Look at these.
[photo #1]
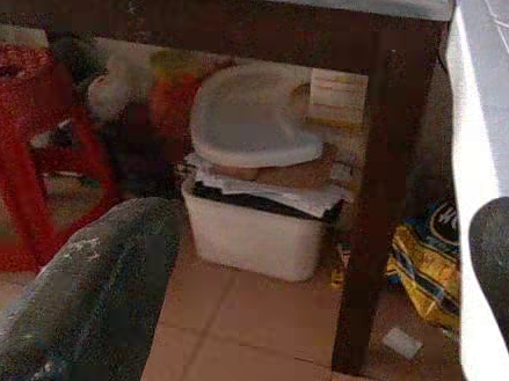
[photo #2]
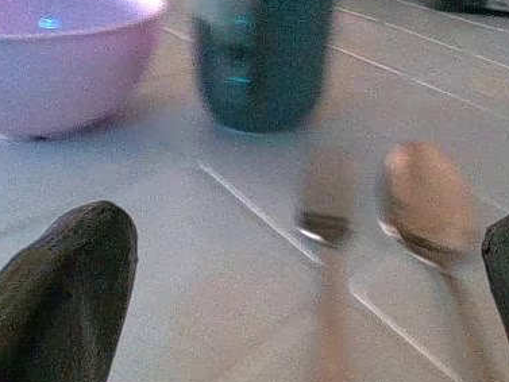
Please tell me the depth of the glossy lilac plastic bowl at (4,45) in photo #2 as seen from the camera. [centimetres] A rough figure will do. 22
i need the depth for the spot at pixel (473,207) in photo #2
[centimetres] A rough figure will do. 25
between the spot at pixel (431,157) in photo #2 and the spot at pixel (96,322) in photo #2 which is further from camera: spot at pixel (431,157) in photo #2
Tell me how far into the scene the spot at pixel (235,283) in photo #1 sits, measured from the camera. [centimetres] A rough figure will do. 107
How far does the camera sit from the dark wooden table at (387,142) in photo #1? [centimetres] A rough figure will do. 56
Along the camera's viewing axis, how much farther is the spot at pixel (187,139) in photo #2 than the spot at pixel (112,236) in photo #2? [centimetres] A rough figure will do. 20
